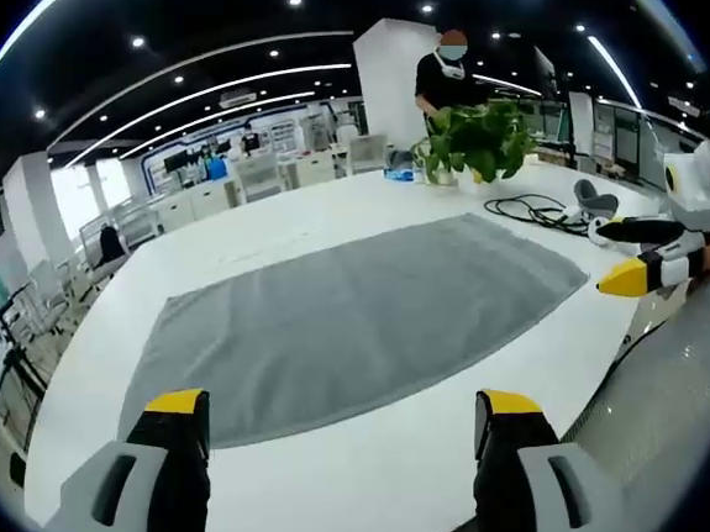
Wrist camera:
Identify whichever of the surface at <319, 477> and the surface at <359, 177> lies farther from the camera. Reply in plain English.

Of the surface at <319, 477> and the surface at <359, 177>, the one with the larger depth is the surface at <359, 177>.

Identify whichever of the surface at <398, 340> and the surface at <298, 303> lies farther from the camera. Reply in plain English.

Of the surface at <398, 340> and the surface at <298, 303>, the one with the larger depth is the surface at <298, 303>.

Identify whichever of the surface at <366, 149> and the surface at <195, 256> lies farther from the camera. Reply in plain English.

Of the surface at <366, 149> and the surface at <195, 256>, the one with the larger depth is the surface at <366, 149>.

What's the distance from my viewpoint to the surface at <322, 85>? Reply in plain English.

In camera coordinates, the surface at <322, 85> has a depth of 553.2 centimeters.

